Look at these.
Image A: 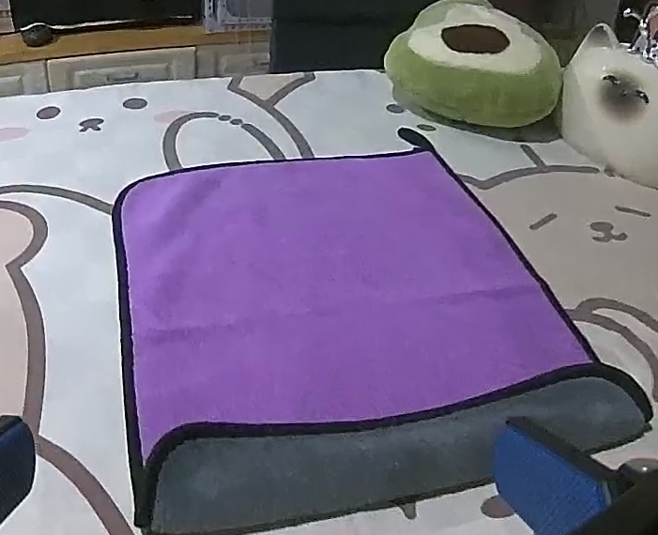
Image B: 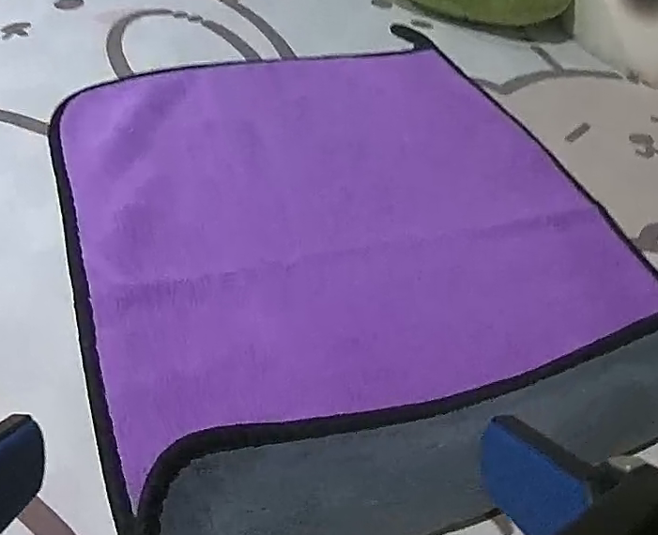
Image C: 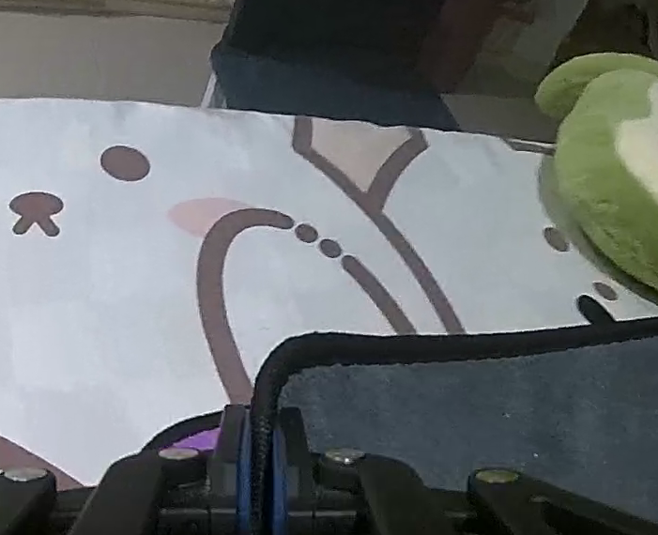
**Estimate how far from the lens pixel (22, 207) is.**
28.7 centimetres

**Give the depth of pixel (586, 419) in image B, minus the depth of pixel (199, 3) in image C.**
-159.7 centimetres

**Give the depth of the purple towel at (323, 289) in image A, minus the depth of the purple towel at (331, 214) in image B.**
11.4 centimetres

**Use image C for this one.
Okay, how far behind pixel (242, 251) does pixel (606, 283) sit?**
9.5 centimetres

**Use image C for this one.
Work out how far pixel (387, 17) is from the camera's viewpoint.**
111.4 centimetres

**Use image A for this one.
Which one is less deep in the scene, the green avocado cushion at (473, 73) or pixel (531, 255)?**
pixel (531, 255)

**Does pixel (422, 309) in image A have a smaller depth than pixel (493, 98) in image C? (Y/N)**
Y

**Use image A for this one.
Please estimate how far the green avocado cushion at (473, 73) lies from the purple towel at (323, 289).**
28.6 centimetres

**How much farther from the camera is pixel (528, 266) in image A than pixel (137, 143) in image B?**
13.3 centimetres

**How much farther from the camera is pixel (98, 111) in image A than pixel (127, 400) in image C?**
40.4 centimetres

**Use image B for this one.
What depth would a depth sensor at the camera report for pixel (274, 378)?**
27.9 centimetres

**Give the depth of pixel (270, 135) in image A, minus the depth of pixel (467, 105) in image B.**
18.0 centimetres

